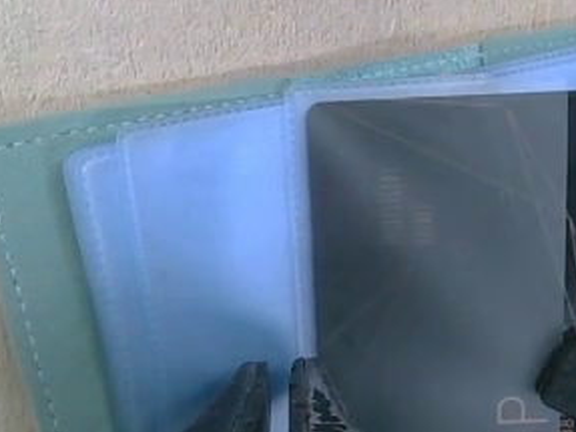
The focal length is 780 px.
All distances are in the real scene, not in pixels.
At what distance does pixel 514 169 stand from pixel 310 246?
0.136 ft

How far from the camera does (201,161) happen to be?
0.143m

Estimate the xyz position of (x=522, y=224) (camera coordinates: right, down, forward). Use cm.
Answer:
(4.5, 0.2, 14.7)

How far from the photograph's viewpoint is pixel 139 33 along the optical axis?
0.138 m

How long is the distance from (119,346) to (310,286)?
0.123ft

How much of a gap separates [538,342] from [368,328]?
34 mm

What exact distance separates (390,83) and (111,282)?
6.6 centimetres

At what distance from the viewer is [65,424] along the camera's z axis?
0.462ft

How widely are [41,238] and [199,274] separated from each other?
0.029 m

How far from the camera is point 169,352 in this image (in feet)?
0.479

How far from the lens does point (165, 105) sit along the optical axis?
0.141 metres

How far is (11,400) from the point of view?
0.452 feet

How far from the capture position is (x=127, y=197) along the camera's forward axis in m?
0.140

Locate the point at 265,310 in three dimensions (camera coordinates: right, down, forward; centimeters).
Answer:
(-0.4, 1.8, 15.0)

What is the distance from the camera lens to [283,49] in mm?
149

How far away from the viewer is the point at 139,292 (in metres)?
0.142

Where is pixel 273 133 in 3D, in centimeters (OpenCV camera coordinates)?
(-0.3, -1.5, 14.7)

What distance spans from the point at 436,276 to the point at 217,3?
6.5cm
